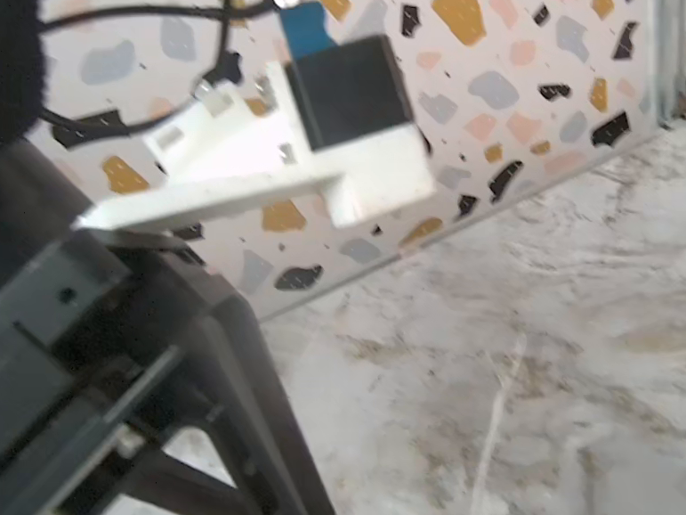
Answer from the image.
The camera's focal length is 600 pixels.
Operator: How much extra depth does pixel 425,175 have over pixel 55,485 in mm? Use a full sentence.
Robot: Relative to pixel 55,485, pixel 425,175 is further back by 34 millimeters.
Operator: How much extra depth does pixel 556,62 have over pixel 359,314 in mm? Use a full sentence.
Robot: Relative to pixel 359,314, pixel 556,62 is further back by 98 millimeters.
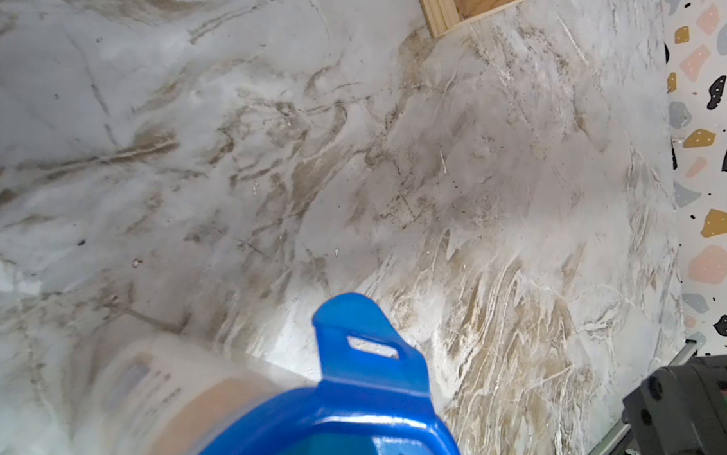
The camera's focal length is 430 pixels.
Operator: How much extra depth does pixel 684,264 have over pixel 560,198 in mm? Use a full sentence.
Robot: Relative to pixel 560,198, pixel 684,264 is further back by 214 millimeters.
